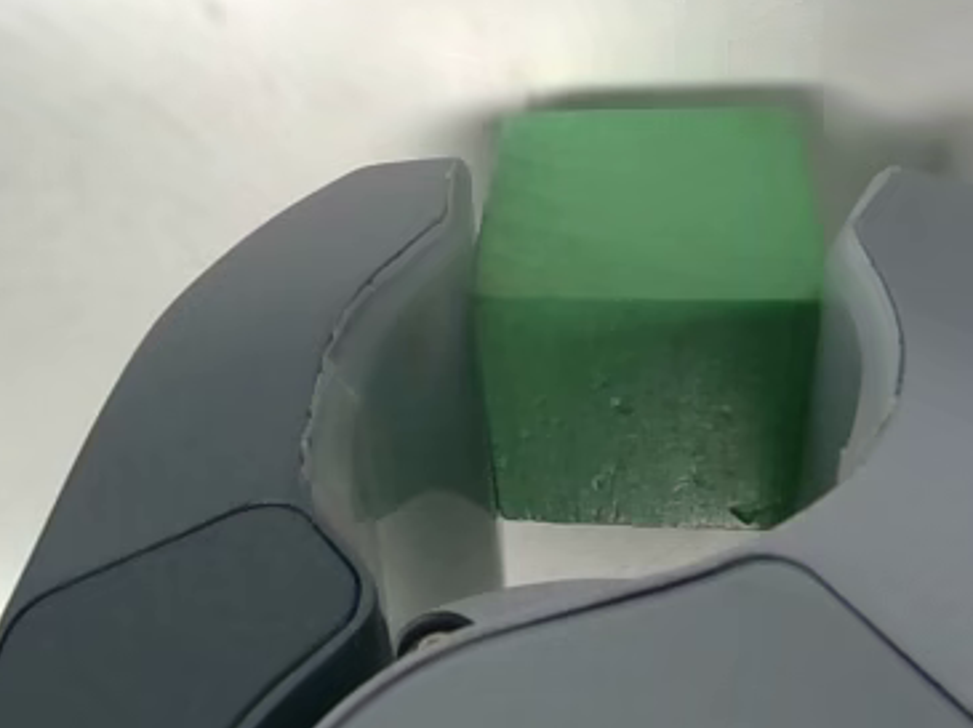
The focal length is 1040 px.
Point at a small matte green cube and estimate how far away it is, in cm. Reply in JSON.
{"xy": [646, 313], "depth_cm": 10.9}
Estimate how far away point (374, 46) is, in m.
0.163
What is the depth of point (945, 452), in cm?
6.9
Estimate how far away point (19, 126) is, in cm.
18.5
